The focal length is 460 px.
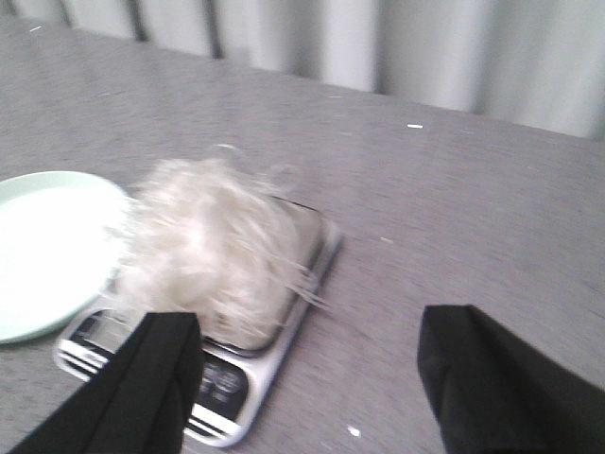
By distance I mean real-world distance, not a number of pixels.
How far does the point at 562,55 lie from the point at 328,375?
0.429m

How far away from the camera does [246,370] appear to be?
1.059ft

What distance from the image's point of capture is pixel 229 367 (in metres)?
0.324

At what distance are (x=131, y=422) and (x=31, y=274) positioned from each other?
0.375 m

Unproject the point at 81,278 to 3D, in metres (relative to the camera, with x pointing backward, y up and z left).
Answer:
(-0.383, -0.051, 0.178)

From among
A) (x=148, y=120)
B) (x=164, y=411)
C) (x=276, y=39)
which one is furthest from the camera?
(x=276, y=39)

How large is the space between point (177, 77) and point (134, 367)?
60.4 centimetres

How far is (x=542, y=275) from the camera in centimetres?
40.8

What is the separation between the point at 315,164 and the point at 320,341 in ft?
0.705

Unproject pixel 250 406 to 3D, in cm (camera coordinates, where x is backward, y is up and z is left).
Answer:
(-30.7, -12.5, 3.2)

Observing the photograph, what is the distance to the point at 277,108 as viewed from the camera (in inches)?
23.08

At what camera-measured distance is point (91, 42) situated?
705 mm

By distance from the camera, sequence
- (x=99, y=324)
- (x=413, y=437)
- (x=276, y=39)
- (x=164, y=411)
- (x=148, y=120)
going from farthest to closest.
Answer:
1. (x=276, y=39)
2. (x=148, y=120)
3. (x=99, y=324)
4. (x=413, y=437)
5. (x=164, y=411)

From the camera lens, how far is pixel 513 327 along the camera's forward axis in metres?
0.372

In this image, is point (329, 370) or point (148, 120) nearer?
point (329, 370)

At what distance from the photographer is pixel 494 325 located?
9.8 cm

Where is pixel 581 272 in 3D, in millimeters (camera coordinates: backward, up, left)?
(-410, -50, -246)

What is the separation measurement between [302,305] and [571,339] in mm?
212

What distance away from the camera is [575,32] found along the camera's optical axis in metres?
0.491

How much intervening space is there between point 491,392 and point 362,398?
267mm

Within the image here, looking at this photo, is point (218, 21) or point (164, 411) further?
point (218, 21)

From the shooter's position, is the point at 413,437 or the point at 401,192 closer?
the point at 413,437

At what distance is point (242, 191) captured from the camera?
333mm
